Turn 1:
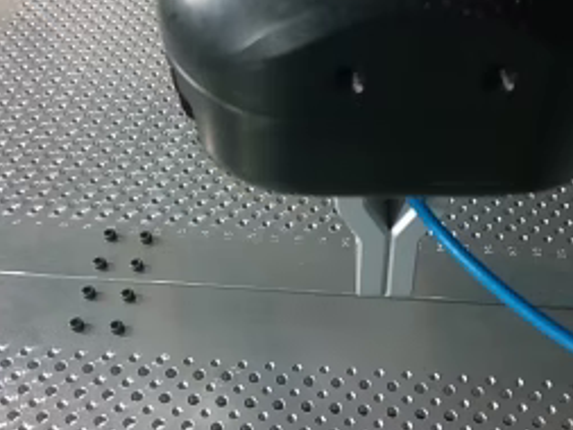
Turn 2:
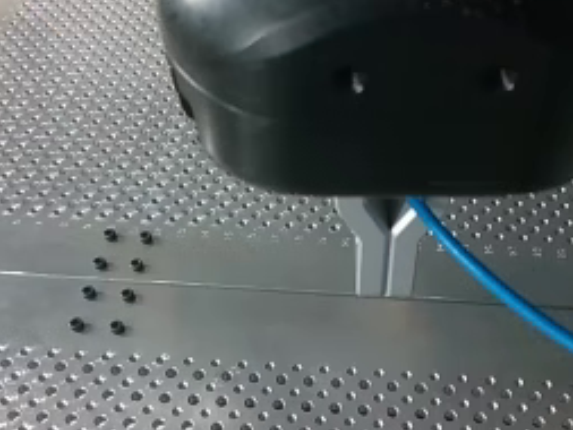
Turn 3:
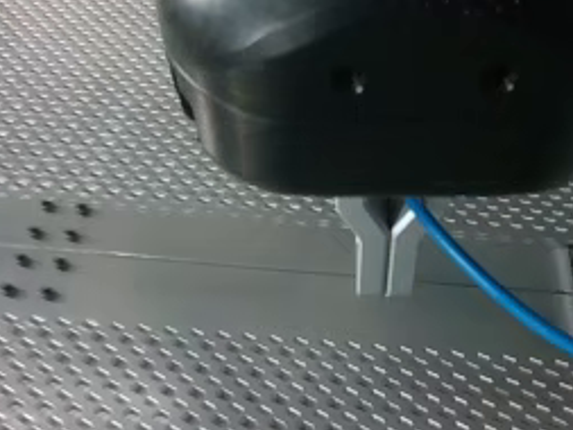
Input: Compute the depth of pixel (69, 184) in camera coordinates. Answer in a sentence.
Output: From the lens, pixel (69, 184) is about 62.7 centimetres away.
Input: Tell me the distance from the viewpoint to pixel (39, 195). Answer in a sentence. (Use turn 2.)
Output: Pixel (39, 195) has a depth from the camera of 62.6 centimetres.
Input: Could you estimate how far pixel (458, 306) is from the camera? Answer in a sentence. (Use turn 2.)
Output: The picture puts pixel (458, 306) at a depth of 52.6 centimetres.
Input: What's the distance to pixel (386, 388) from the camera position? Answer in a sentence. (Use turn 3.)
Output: Relative to the camera, pixel (386, 388) sits at a depth of 49.3 centimetres.
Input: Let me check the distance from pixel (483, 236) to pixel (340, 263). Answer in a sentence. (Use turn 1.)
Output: The segment joining pixel (483, 236) and pixel (340, 263) has a length of 12.5 centimetres.
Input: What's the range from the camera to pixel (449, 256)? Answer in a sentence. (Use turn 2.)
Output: The camera is separated from pixel (449, 256) by 56.0 centimetres.
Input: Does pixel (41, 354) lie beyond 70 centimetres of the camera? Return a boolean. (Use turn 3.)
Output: False
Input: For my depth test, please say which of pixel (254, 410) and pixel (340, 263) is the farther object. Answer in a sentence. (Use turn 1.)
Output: Of pixel (254, 410) and pixel (340, 263), the camera is farther from pixel (340, 263).
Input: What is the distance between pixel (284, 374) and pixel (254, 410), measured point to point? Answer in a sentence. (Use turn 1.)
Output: Measured in 3D, the distance from pixel (284, 374) to pixel (254, 410) is 3.5 centimetres.
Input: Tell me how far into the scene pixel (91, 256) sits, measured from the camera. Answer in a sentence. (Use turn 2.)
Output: The distance from the camera to pixel (91, 256) is 57.4 centimetres.
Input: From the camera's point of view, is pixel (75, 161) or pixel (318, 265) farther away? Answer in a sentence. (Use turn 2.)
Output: Given pixel (318, 265) and pixel (75, 161), the farther one from the lens is pixel (75, 161).
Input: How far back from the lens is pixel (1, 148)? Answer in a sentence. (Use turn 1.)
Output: The depth of pixel (1, 148) is 67.0 centimetres.
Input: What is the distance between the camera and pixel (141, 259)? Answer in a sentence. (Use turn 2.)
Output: Along the camera's viewing axis, pixel (141, 259) is 57.1 centimetres out.
